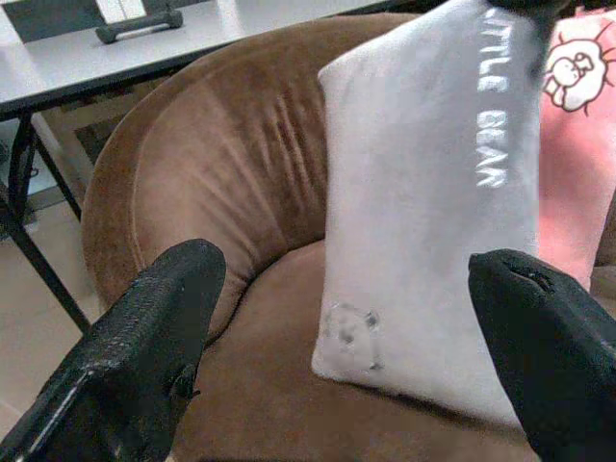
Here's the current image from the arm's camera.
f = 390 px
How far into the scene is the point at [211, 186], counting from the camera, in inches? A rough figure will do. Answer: Approximately 24 inches
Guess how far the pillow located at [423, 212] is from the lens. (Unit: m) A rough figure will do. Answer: Approximately 0.37 meters
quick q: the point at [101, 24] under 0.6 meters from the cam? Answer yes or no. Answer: No
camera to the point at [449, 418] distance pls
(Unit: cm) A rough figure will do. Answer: Approximately 45 centimeters
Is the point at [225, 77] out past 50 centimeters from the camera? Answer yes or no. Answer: Yes
